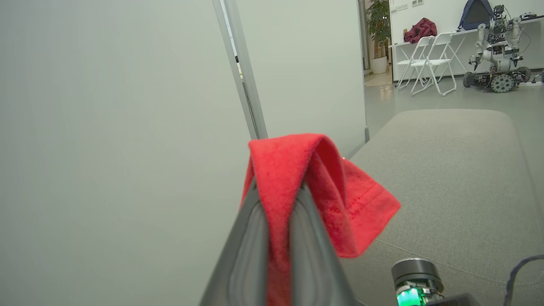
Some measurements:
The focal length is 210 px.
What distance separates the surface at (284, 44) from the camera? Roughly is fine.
Approximately 872 mm.
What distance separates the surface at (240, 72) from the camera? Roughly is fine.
Approximately 736 mm.
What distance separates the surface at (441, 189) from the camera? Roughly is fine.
Approximately 556 mm.
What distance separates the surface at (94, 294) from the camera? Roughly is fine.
Approximately 476 mm.
